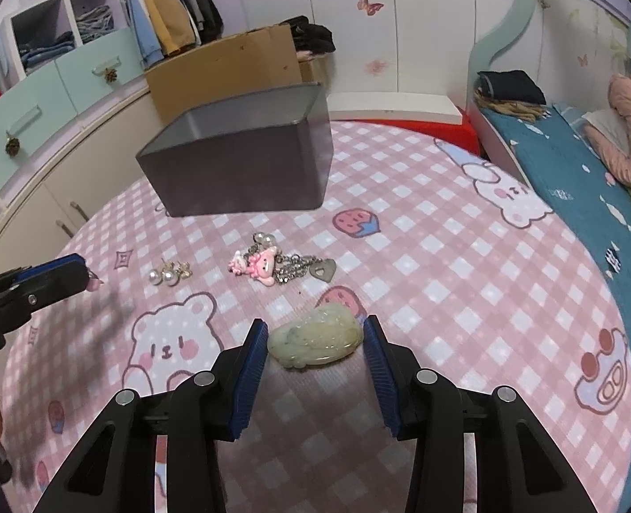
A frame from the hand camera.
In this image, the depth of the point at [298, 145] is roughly 0.156 m.
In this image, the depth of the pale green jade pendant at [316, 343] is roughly 0.120 m.
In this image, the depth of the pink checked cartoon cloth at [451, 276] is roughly 0.143 m.
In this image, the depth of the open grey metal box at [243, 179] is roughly 0.182 m.
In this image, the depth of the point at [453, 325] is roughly 0.124 m.
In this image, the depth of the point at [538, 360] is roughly 0.100 m.
